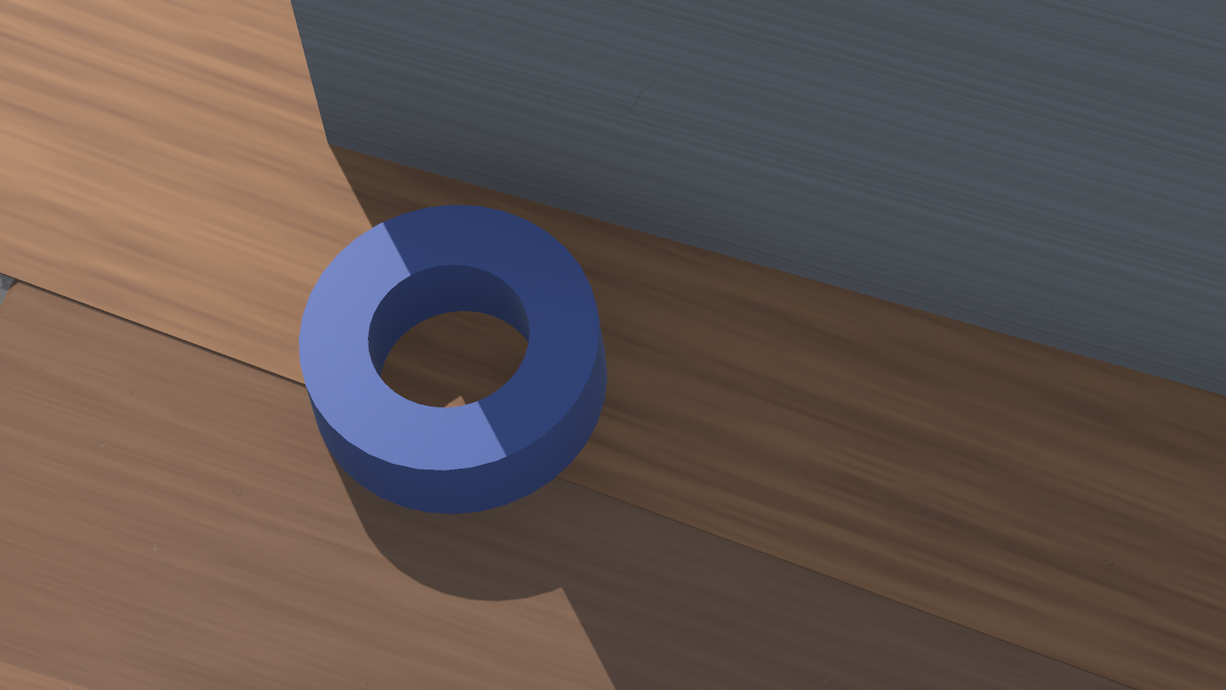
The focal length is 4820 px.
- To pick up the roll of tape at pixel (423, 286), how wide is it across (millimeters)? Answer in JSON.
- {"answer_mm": 59}
